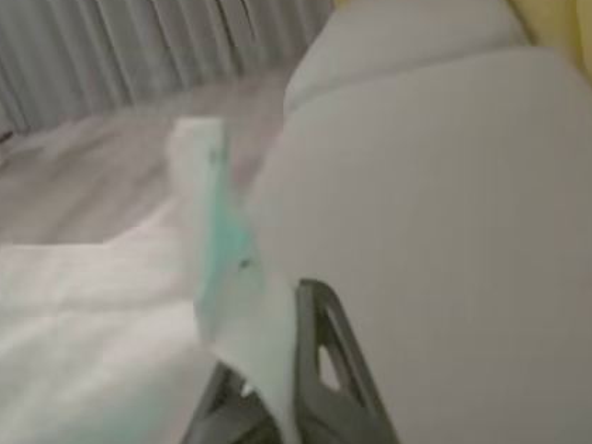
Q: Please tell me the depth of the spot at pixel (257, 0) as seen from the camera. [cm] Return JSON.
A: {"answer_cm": 354}
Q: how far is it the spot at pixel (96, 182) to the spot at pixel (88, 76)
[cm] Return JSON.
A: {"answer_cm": 139}
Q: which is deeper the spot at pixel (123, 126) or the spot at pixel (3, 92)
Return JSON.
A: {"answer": "spot at pixel (3, 92)"}
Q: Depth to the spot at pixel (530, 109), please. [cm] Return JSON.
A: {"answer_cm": 102}
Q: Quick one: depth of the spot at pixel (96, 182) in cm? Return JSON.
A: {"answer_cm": 263}
